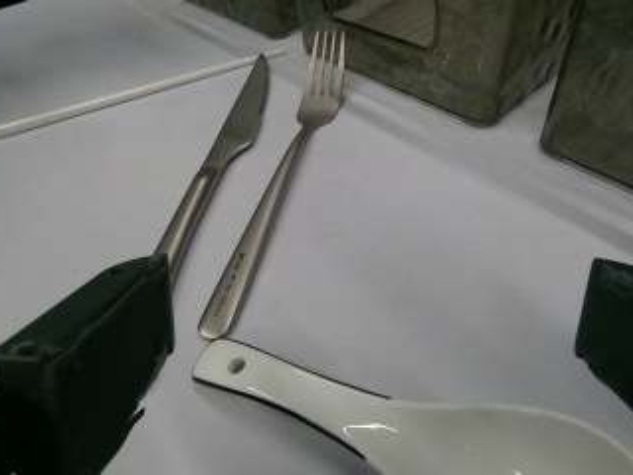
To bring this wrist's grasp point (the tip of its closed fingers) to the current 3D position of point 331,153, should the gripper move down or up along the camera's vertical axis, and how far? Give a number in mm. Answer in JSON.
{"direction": "up", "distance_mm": 49}

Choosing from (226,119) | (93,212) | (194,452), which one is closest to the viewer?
(194,452)

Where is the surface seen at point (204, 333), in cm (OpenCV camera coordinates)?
(-4.1, 3.5, 15.9)

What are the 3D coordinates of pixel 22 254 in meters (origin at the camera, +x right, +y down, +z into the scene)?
(-0.137, 0.008, 0.205)

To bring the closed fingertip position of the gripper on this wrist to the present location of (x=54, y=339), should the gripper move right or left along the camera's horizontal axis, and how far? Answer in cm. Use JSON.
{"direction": "left", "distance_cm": 4.6}

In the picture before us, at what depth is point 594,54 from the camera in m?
0.156

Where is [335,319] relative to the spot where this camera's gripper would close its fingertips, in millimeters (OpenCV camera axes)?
(-5, 23, 44)

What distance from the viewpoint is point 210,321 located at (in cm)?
16.2

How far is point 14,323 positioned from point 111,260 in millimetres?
43

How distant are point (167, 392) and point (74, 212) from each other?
0.121 m

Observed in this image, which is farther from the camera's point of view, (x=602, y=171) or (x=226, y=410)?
(x=602, y=171)

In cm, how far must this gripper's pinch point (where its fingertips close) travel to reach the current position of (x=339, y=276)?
5.7

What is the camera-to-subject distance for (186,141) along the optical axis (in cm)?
24.6

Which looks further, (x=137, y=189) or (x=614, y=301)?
(x=137, y=189)

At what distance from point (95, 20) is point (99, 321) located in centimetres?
43.1

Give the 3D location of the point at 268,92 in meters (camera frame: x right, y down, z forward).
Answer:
(-0.030, -0.090, 0.268)

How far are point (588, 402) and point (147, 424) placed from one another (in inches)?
5.38

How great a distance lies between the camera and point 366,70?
255 mm

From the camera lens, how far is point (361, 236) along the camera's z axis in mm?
180

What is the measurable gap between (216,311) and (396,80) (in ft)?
0.532

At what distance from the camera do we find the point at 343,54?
25.5 centimetres

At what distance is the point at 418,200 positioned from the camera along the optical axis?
0.189 meters

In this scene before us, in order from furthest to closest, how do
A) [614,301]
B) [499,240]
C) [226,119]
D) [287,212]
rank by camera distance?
[226,119], [287,212], [499,240], [614,301]

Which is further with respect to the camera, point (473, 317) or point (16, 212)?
point (16, 212)

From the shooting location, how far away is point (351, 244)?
17.8cm

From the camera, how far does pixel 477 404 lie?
0.128 meters

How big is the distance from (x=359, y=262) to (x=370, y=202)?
0.034 metres
